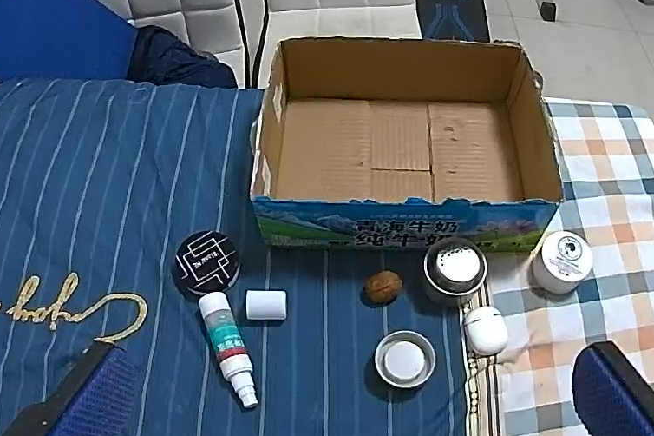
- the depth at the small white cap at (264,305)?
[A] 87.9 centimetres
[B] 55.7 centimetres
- B
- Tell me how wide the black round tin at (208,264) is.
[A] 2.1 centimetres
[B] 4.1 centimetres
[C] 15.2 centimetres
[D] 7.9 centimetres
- D
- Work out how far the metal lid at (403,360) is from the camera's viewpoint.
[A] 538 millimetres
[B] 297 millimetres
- A
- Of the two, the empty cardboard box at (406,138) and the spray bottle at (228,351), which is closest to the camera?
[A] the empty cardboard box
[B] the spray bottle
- B
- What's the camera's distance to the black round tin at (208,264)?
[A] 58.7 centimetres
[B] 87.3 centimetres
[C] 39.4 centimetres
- A
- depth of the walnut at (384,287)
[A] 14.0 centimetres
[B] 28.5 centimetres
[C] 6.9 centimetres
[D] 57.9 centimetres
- D
